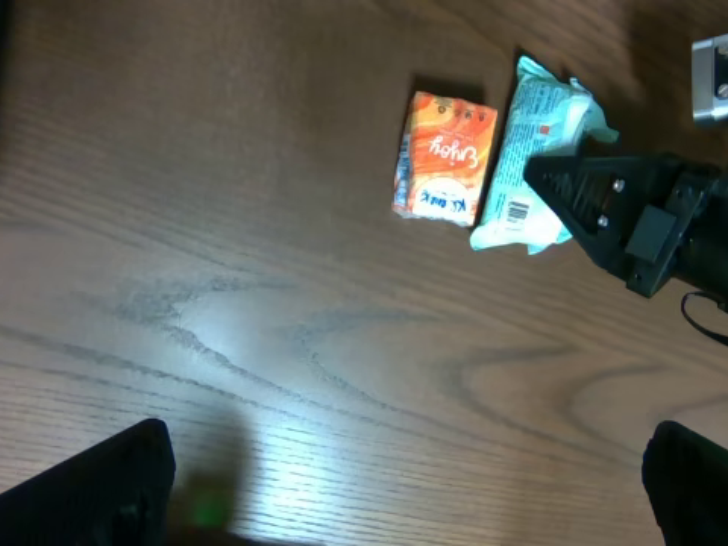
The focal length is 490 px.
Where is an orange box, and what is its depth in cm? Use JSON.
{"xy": [449, 134], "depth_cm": 29.7}
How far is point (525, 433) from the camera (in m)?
0.382
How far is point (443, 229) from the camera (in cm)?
34.1
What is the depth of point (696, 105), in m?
0.244
